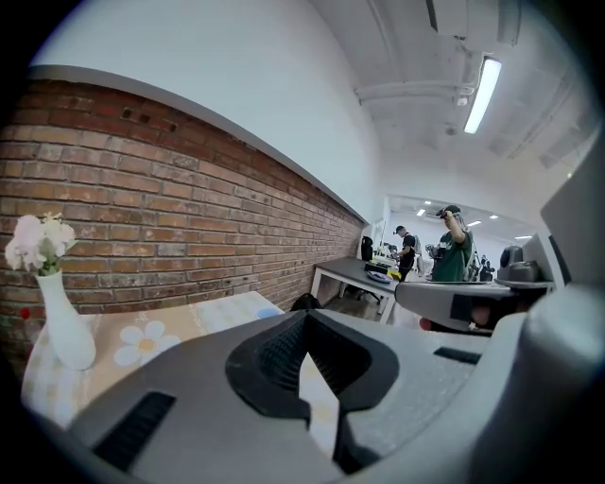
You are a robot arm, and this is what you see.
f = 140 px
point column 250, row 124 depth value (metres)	0.46
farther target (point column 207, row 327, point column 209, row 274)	point column 209, row 274
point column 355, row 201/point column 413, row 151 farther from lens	point column 413, row 151
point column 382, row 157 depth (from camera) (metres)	2.57
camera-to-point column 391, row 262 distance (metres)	2.52
